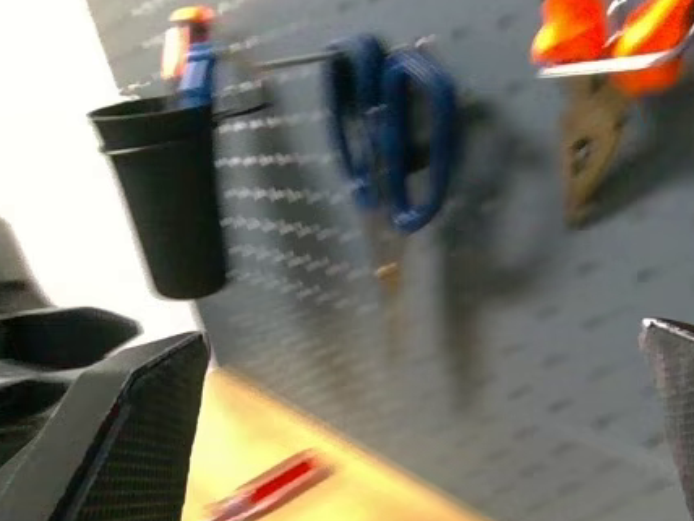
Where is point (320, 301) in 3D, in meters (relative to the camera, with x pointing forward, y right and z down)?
(0.479, -0.020, 0.031)

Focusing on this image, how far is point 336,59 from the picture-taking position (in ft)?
0.961

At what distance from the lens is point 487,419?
36.1 cm

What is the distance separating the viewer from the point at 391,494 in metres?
0.435

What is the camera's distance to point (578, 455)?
31.3 centimetres

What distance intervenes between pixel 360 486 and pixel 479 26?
0.324 meters

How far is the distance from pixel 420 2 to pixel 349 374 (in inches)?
10.94

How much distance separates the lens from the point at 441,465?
41.3 centimetres

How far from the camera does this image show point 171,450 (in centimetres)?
8.3

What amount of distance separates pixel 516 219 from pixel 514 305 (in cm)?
4.6

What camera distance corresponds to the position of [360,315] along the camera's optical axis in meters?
0.439

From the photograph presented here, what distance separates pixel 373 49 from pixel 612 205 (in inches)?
4.78

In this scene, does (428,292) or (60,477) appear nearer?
(60,477)

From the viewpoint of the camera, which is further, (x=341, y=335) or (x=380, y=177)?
(x=341, y=335)

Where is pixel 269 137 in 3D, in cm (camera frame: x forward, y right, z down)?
(43.2, -5.1, -8.1)

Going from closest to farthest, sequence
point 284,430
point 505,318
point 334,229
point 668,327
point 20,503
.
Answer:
1. point 20,503
2. point 668,327
3. point 505,318
4. point 334,229
5. point 284,430

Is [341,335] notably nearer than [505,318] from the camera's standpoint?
No

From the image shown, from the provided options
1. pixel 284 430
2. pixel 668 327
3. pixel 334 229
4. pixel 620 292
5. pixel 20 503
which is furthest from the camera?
pixel 284 430

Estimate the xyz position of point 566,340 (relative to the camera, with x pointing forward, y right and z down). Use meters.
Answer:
(0.289, 0.101, 0.037)

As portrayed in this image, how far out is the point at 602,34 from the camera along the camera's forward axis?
19.3 cm

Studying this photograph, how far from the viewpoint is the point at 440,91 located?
27.1 cm

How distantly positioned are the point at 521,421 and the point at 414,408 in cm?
9.8

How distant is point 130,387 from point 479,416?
31.8cm
